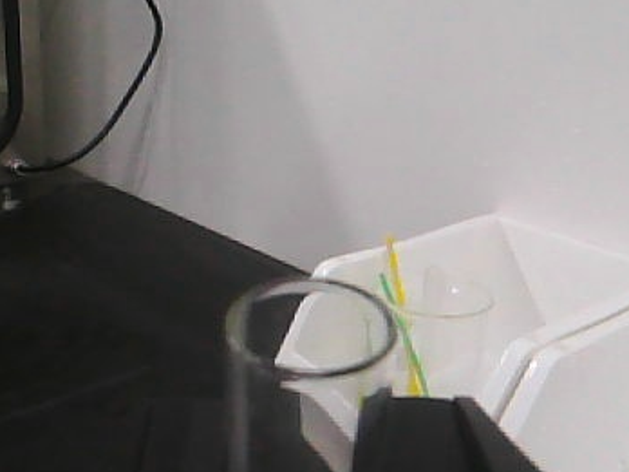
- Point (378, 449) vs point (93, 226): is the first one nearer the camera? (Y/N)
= Y.
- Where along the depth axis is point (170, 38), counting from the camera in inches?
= 38.3
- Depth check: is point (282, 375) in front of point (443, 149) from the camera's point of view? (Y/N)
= Y.
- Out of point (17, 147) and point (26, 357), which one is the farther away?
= point (17, 147)
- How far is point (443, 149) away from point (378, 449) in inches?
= 25.4
